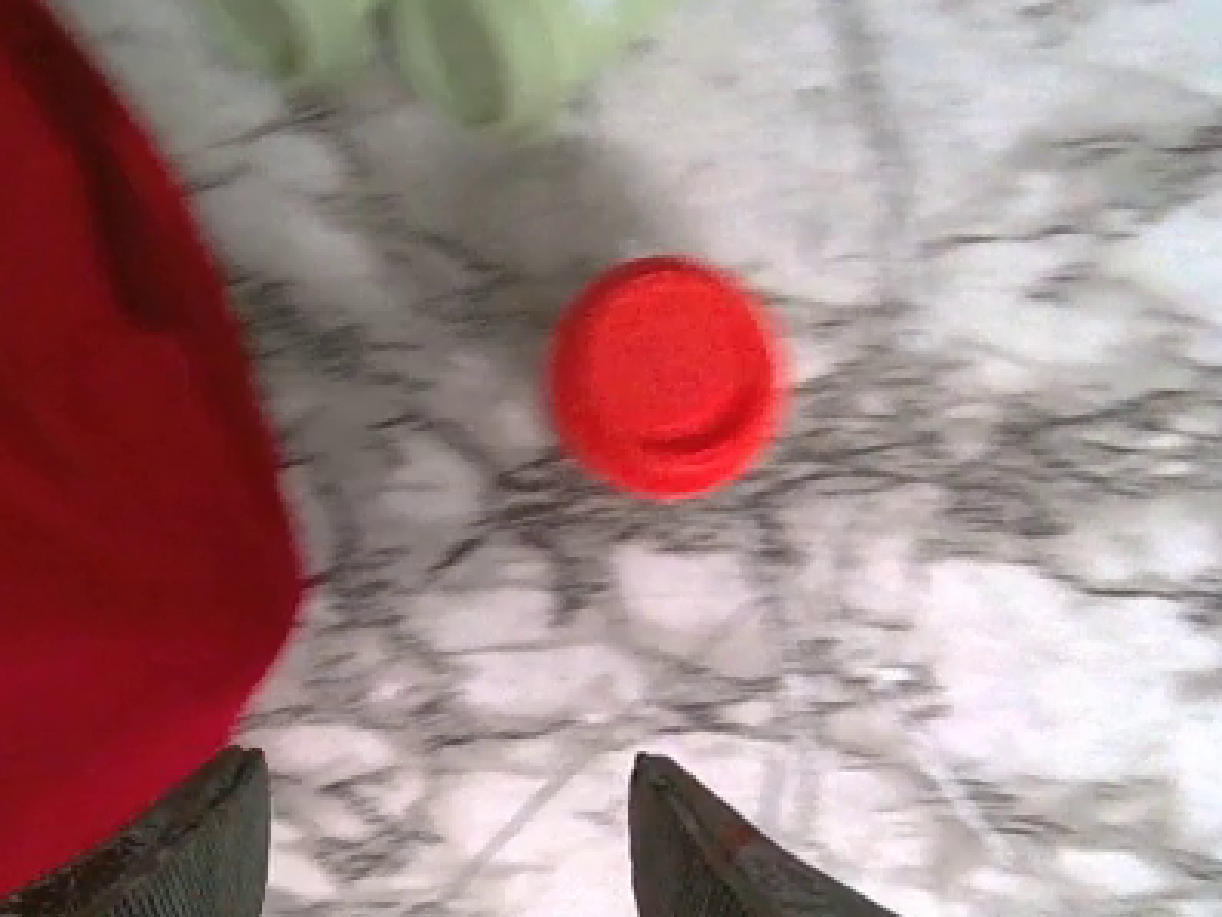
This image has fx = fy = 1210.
width across the loose red capsule at column 666, row 373: 0.038m
distance camera to the loose red capsule at column 666, row 373: 0.185m
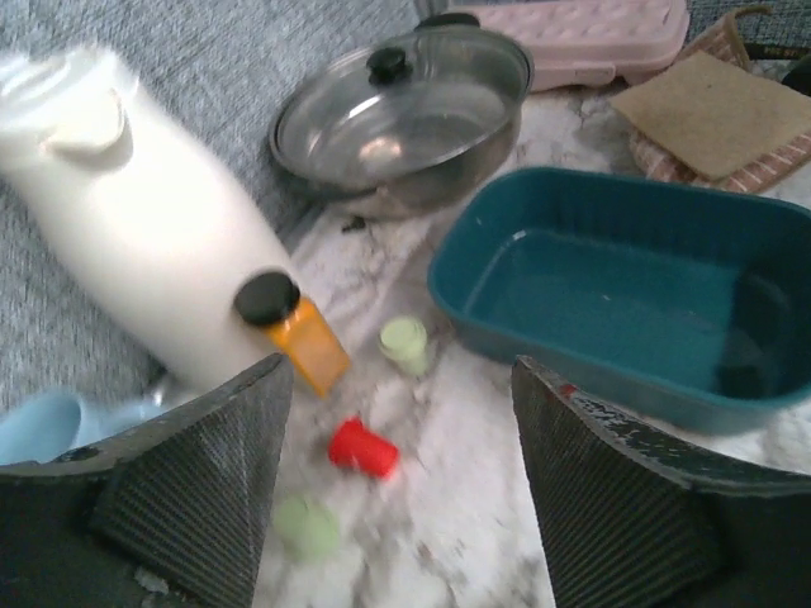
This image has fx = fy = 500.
width across the red capsule at column 363, row 449: 0.028m
distance camera to the red capsule at column 363, row 449: 0.329m
